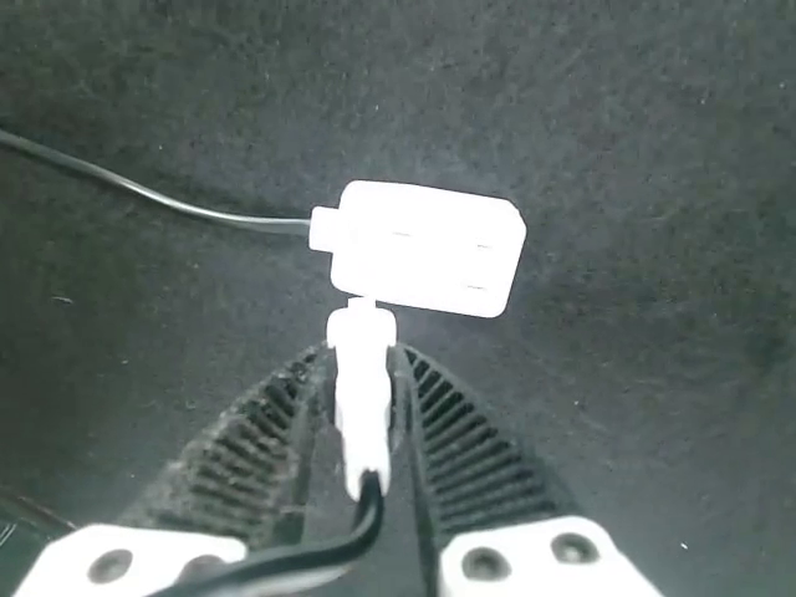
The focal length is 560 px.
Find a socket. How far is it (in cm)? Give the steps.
Location: (423, 246)
Edges: (310, 229), (517, 262)
Apparent size = √((517 - 310)² + (262 - 229)²) = 210 px
Physical size ≈ 5.8 cm
Distance = focal length × physical size / apparent size = 560 × 5.8 / 210 = 15.5 cm
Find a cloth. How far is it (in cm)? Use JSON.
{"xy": [622, 112], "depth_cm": 15.0}
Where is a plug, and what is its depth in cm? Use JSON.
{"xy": [362, 417], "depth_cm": 11.9}
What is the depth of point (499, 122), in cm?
15.2
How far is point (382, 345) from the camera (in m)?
0.13
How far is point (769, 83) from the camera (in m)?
0.15
